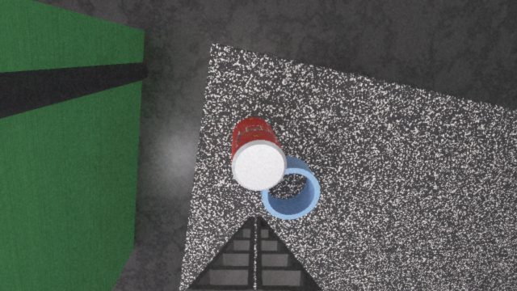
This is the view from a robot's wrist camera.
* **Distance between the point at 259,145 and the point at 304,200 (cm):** 18.6 centimeters
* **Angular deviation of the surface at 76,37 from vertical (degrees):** 0 degrees
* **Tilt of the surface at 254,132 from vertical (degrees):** 0 degrees
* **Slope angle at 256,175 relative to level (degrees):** 0 degrees
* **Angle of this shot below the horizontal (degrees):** 69 degrees
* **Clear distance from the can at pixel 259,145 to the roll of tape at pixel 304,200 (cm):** 2.2 centimeters
